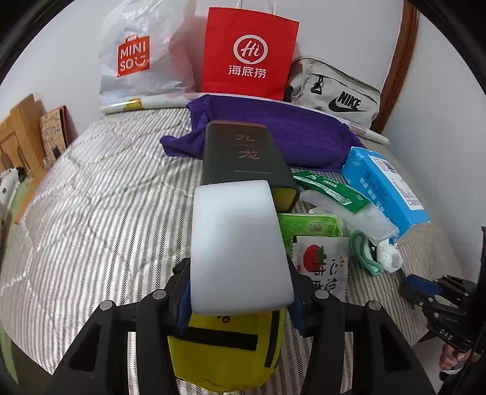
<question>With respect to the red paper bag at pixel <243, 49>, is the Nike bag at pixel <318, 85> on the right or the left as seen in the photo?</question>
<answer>Right.</answer>
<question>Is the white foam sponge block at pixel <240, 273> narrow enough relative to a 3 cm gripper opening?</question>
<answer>No.</answer>
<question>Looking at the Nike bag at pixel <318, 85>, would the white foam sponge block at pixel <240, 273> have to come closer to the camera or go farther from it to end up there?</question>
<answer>Farther.</answer>
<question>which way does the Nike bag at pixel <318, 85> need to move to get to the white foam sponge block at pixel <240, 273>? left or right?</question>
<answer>Left.</answer>
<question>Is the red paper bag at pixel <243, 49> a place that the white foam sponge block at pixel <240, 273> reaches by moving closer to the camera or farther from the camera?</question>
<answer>Farther.</answer>
